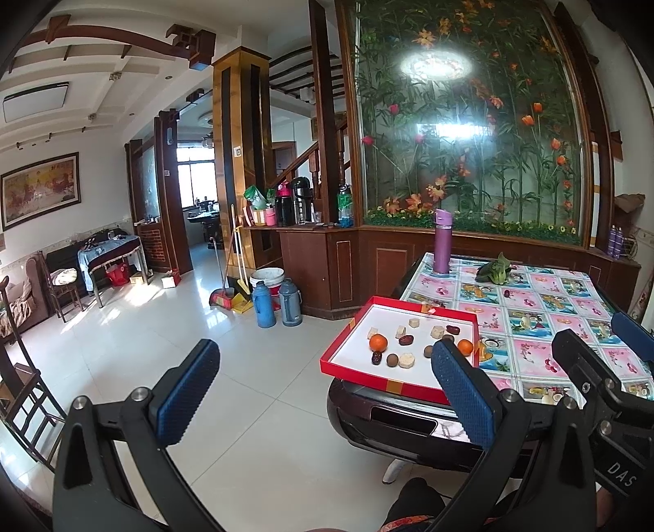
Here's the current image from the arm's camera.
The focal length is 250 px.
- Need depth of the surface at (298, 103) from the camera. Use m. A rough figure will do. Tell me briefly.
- About 4.3 metres from the camera.
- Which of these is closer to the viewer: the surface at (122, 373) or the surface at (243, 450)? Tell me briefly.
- The surface at (243, 450), by the look of it.
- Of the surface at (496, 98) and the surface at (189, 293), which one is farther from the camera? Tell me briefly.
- the surface at (189, 293)
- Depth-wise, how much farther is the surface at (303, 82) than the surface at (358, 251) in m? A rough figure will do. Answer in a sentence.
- The surface at (303, 82) sits 1.5 metres further back.
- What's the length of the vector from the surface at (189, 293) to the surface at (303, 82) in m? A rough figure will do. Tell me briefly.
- Around 3.7 metres, point to point.
